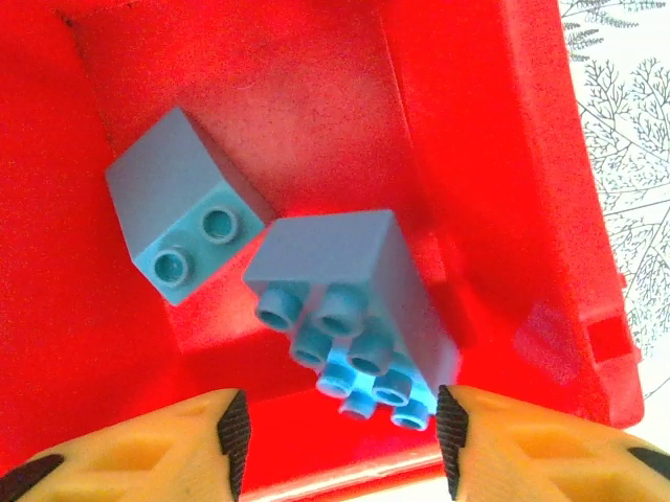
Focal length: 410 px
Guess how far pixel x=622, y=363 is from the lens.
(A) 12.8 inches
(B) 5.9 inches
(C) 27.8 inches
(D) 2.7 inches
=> (D) 2.7 inches
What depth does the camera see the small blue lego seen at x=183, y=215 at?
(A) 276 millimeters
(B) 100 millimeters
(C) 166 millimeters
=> (B) 100 millimeters
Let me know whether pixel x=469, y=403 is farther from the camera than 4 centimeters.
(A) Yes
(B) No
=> (A) Yes
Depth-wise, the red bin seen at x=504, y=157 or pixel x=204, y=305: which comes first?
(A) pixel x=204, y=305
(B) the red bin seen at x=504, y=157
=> (B) the red bin seen at x=504, y=157
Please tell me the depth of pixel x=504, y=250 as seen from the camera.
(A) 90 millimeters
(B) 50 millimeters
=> (A) 90 millimeters
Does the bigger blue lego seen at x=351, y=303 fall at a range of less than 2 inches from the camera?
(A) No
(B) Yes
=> (A) No
